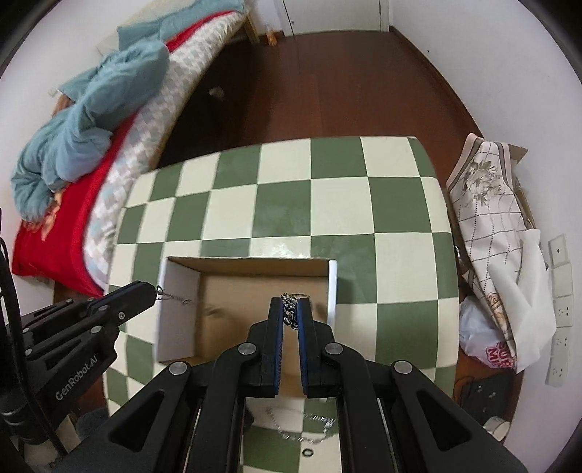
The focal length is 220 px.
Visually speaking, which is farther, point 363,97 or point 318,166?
point 363,97

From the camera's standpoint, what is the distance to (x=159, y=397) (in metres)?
0.047

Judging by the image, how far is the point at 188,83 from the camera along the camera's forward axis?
0.573 metres

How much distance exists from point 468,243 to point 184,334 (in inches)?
25.22

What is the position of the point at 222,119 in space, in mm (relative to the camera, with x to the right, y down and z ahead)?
(-366, -696, 1044)

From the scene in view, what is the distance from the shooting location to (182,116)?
115.6 cm

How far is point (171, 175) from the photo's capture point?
14.13 inches

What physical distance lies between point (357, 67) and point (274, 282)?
4.647ft

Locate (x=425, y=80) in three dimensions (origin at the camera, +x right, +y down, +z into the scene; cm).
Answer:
(81.4, -99.9, 86.8)

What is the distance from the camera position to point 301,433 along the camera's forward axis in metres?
0.197

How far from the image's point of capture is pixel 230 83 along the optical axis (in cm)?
116.9

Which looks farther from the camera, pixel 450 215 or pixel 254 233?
pixel 450 215

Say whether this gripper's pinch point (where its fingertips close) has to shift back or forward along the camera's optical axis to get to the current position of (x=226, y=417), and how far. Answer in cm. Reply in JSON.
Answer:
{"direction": "back", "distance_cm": 8.7}

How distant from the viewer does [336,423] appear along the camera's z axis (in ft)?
0.633

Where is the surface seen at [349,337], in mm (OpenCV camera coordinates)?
(64, 97, 223)

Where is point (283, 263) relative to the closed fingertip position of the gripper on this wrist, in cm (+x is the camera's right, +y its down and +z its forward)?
(-0.6, -2.1, 7.6)

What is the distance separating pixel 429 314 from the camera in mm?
208

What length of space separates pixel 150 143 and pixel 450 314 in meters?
0.712

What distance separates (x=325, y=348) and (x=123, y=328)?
38.3 centimetres

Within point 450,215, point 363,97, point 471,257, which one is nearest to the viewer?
point 471,257

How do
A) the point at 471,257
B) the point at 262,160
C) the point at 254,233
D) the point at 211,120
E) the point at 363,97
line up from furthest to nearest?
the point at 211,120
the point at 363,97
the point at 471,257
the point at 262,160
the point at 254,233

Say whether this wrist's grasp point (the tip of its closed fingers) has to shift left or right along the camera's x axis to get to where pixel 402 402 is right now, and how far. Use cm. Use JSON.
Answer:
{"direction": "right", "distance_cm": 3.0}

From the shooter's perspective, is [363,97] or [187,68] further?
[363,97]

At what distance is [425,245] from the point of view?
23.1cm

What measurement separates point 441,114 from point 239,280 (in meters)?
1.199

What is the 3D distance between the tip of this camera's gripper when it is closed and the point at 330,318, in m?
0.052

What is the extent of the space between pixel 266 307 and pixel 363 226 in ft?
0.484
